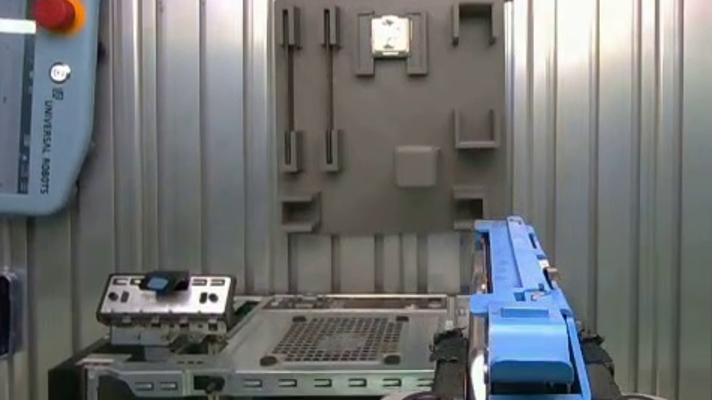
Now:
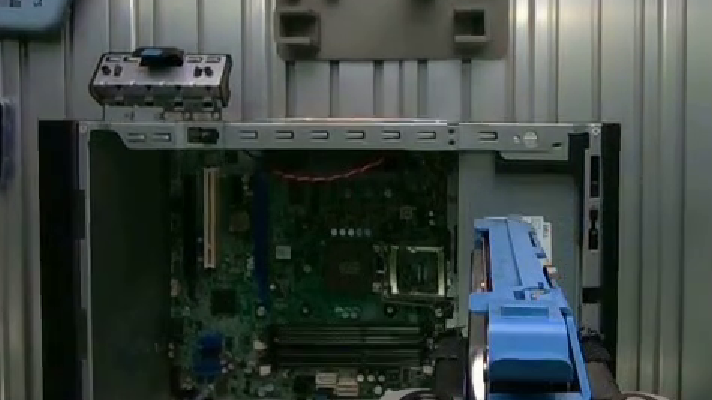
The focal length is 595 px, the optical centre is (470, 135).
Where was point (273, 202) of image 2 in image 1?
hidden
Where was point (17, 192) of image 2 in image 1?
[23, 367]
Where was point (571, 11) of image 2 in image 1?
[569, 182]
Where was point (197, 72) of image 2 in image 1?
[202, 297]
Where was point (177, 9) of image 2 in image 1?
[181, 183]
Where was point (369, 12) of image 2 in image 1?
[369, 188]
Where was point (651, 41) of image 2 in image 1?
[647, 210]
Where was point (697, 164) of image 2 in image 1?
[692, 329]
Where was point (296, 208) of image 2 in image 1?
hidden
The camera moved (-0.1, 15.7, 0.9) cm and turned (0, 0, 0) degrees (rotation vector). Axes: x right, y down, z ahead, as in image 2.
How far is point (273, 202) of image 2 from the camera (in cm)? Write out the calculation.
Match in image 1: hidden, so can't triangulate
Depth by eye ≈ 51.8 cm
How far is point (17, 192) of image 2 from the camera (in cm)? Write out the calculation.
Match in image 1: (23, 367)
Lens distortion: too large to triangulate
Depth by eye ≈ 52.9 cm
